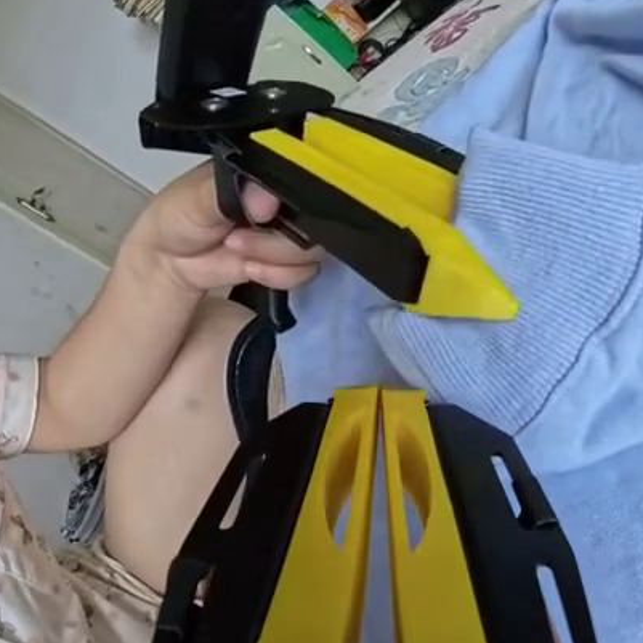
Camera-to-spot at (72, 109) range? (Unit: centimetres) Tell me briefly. 404.2 cm or so.
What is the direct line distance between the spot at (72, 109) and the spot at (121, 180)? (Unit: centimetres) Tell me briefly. Close to 90.5 cm.
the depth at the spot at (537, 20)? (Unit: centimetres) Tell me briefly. About 54.2 cm.
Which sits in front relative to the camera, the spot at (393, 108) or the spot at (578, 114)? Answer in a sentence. The closer one is the spot at (578, 114).
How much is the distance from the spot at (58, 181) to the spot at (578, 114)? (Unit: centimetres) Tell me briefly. roughly 461.1 cm
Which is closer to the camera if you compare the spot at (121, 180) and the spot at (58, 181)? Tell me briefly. the spot at (58, 181)
